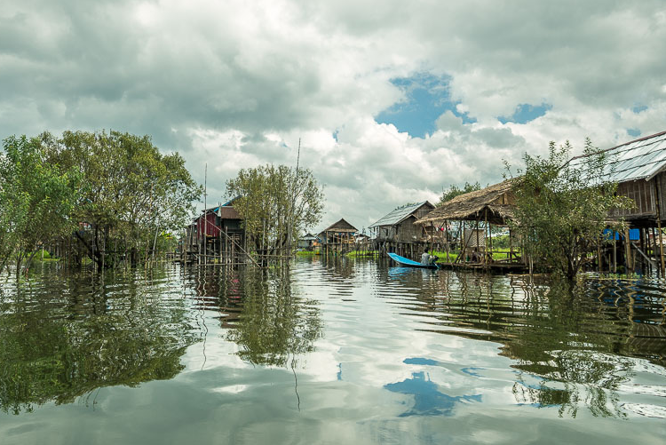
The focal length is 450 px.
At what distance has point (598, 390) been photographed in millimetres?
4053

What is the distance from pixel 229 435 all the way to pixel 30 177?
17.8m

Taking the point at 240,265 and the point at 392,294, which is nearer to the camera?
the point at 392,294

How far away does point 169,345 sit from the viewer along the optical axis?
553 centimetres

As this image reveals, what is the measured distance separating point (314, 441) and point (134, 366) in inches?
95.8

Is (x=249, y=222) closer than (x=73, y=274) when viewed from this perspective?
No

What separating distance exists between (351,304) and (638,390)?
6460 mm

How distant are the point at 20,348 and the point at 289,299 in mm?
6426

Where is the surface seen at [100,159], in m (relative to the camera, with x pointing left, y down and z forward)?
(13.16, -3.56, 24.73)

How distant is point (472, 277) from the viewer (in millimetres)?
19949

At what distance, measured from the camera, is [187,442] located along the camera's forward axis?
9.60ft

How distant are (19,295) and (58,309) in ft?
11.7

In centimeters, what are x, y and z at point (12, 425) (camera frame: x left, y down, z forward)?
(228, 144, 309)

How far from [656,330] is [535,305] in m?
2.97

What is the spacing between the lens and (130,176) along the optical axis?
24999 mm

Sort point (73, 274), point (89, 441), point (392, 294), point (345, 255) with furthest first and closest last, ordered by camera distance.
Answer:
point (345, 255) → point (73, 274) → point (392, 294) → point (89, 441)

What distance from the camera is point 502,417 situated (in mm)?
3458

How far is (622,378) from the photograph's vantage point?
173 inches

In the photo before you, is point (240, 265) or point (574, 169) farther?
point (240, 265)

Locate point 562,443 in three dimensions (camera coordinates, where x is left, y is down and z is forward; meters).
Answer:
(-1.48, 1.43, 3.04)

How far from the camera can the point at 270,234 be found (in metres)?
36.6

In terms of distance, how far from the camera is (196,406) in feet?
11.6

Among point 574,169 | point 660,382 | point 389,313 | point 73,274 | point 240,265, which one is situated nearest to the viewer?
point 660,382
